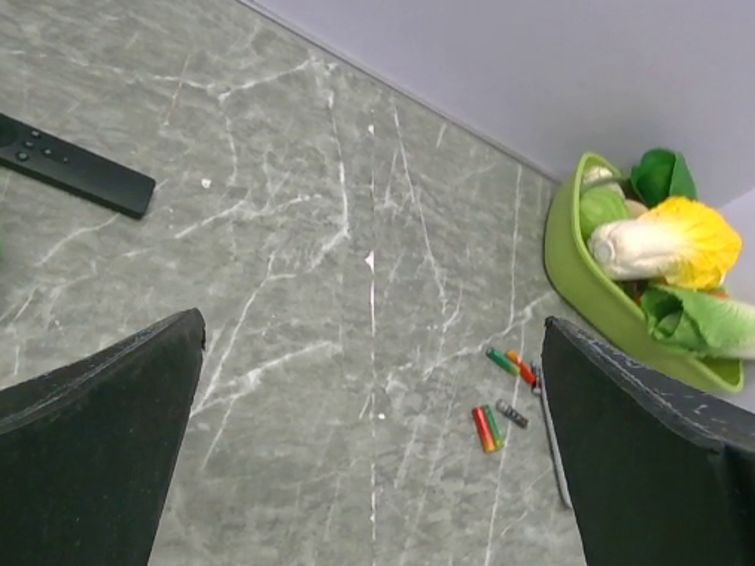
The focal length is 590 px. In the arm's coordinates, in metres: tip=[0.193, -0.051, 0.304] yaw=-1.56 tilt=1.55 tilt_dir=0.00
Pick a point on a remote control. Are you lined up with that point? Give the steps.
Remote control: at (18, 145)
Where the gripper would land if lowered straight down: (79, 538)
Gap right in the image ≈ -0.126 m
Gap up in the image ≈ 0.244 m
Image right, in the arm's axes = (cos(yaw), sin(yaw)) = (cos(-1.56), sin(-1.56)) = (0.011, -1.000)
Image up, in the arm's axes = (-sin(yaw), cos(yaw)) = (1.000, 0.011)
Move = gap right × image right + gap up × image up = -0.126 × (0.011, -1.000) + 0.244 × (1.000, 0.011) = (0.243, 0.129) m
Target = tip + move = (0.193, -0.051) + (0.243, 0.129) = (0.436, 0.078) m
Distance to move = √(0.243² + 0.129²) = 0.275 m
Lined up (within 0.02 m)? 0.275 ≥ 0.02, so no
